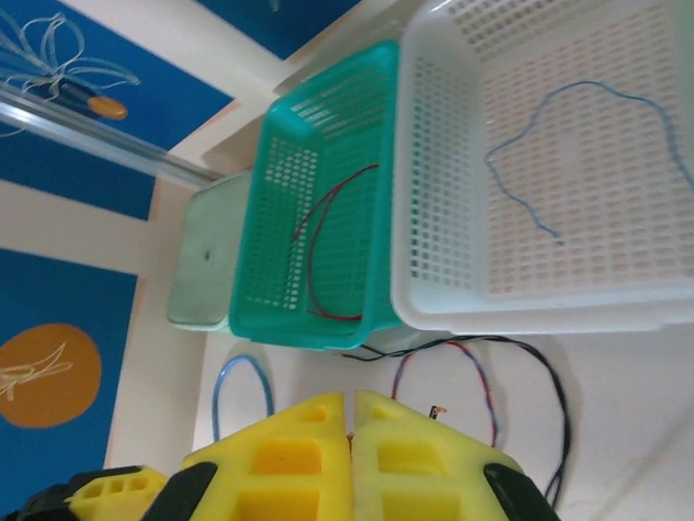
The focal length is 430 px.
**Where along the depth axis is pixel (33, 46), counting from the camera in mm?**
Its depth is about 596 mm.

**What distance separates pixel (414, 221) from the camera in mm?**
419 mm.

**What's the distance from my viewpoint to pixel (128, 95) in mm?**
Pixel (128, 95) sits about 695 mm away.

